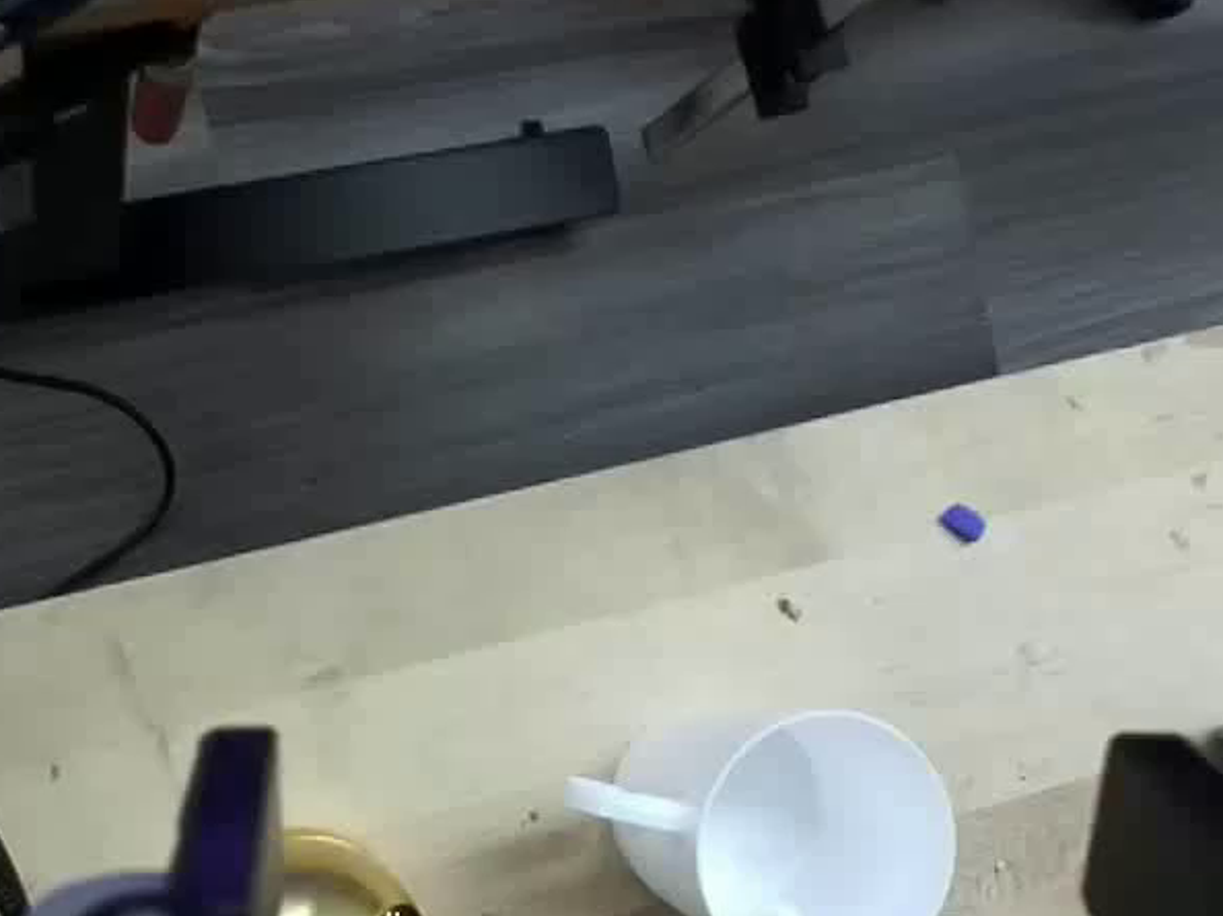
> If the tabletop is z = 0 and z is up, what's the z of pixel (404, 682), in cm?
0.0cm
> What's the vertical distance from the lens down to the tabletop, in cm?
45.5cm
